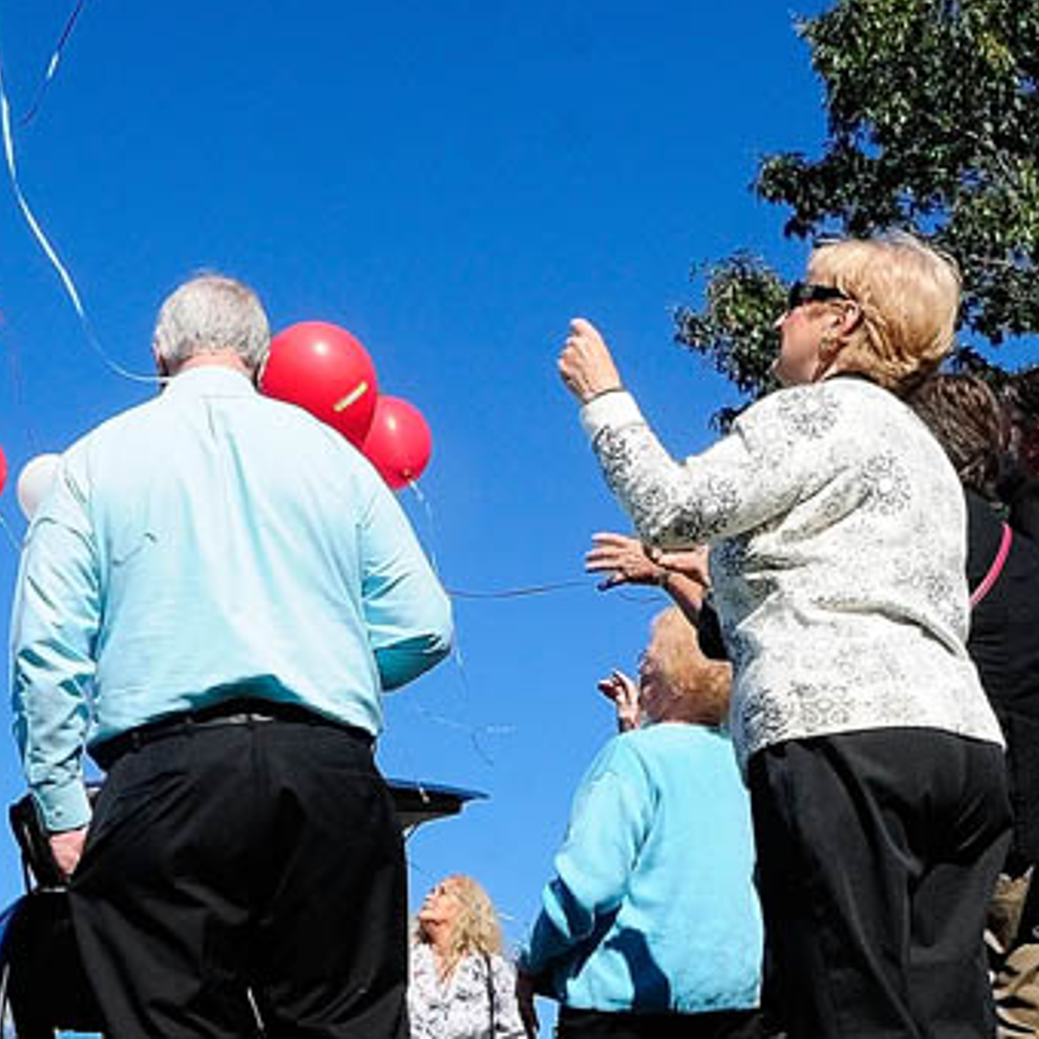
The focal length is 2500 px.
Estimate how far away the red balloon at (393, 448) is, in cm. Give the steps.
Endpoints: (396, 396), (396, 490)
Actual size ≈ 30.3 cm
Size in pixels = 490 − 396 = 94 px
Distance from the camera = focal length × actual size ÷ size in pixels = 2500 × 30.3 ÷ 94 = 805.9 cm
